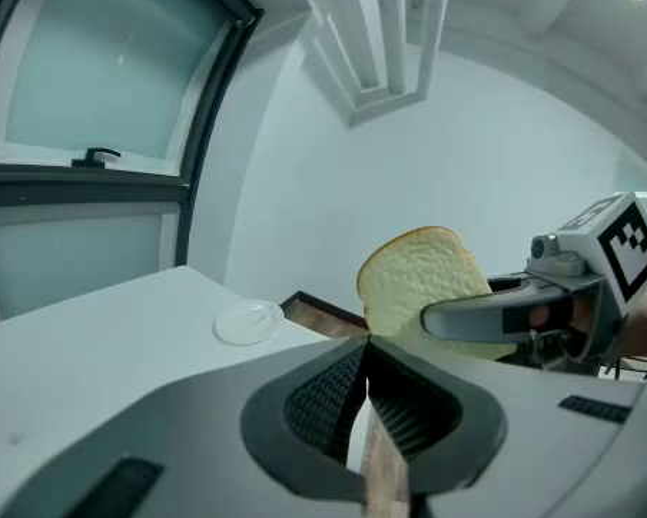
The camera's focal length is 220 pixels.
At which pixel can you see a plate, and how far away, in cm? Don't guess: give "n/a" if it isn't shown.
x=246, y=321, 48.9 centimeters
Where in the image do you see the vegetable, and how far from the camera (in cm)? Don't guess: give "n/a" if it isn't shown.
n/a
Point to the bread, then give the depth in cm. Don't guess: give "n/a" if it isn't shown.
x=421, y=275, 15.6 centimeters
